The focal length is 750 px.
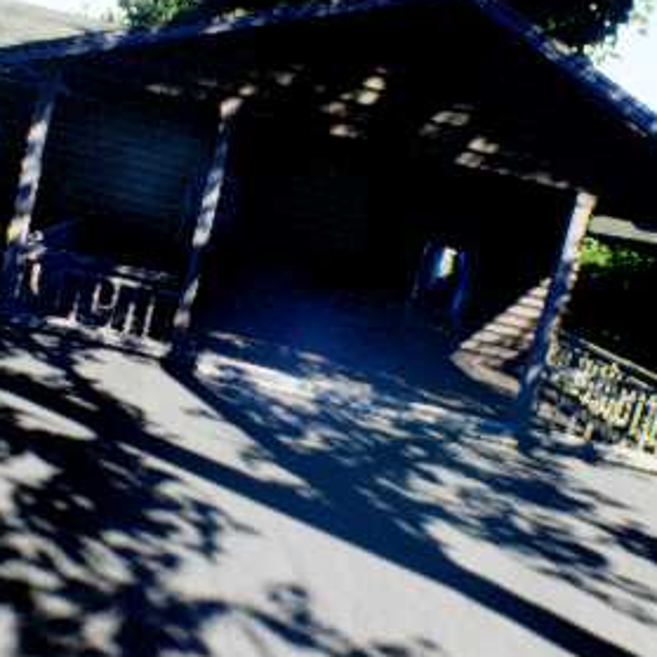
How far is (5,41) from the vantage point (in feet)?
47.6

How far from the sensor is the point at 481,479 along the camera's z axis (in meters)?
9.38

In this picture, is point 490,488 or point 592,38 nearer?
point 490,488

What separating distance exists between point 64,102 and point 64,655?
12.4m

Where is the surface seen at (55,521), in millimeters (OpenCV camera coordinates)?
(-2045, 1414, 5509)

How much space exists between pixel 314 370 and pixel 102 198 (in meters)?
6.09

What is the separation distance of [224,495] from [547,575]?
115 inches

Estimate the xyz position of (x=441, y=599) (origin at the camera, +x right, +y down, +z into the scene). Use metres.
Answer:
(0.80, 2.03, 6.21)

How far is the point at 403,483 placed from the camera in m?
8.46

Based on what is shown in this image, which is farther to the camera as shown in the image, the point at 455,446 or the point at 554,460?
the point at 554,460

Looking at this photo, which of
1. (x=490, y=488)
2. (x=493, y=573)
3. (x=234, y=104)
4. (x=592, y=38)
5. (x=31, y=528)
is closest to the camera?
(x=31, y=528)

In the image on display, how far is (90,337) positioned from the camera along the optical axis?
10155 millimetres

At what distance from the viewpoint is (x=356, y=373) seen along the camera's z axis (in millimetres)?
12528

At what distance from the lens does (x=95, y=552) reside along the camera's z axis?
5.29m

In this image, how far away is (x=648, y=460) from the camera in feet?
38.5

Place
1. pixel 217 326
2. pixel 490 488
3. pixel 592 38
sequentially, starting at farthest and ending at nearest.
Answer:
pixel 592 38, pixel 217 326, pixel 490 488

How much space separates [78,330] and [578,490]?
22.0ft

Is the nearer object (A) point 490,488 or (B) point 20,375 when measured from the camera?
(B) point 20,375

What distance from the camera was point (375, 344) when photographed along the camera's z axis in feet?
50.7

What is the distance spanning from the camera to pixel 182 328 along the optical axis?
10.4 meters

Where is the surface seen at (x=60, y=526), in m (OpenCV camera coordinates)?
(-1.99, 1.43, 5.47)

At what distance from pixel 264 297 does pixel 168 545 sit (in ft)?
33.2

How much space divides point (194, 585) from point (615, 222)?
2336 inches
